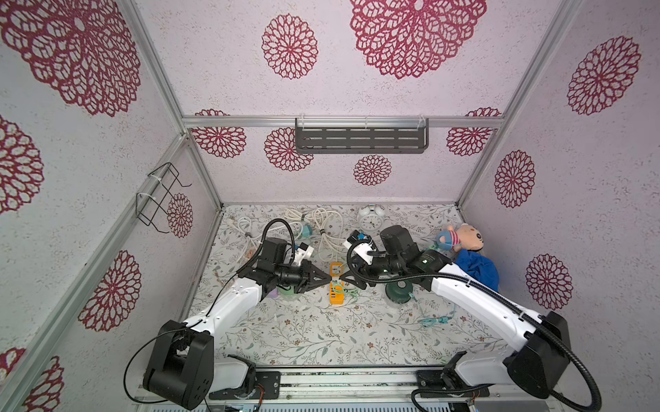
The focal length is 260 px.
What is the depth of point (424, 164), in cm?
112.3
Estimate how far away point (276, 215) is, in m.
1.199
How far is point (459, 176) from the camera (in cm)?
117.3
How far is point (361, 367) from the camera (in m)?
0.795
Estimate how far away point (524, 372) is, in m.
0.438
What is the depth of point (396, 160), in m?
1.109
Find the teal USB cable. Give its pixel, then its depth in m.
(427, 321), 0.868 m
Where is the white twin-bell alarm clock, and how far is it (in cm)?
(370, 220), 107.6 cm
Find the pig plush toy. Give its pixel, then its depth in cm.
(467, 238), 101.4 cm
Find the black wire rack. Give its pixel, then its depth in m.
(154, 206), 0.775 m
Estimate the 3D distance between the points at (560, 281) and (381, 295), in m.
0.532
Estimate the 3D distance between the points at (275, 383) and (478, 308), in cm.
60.1
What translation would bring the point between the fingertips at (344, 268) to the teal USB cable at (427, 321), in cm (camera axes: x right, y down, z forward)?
28.9, 19.9, 11.5
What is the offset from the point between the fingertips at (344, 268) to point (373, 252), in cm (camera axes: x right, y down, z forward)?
7.1, -5.6, -9.4
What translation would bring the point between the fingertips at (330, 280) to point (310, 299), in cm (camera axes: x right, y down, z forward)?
-7.3, 10.1, 16.2
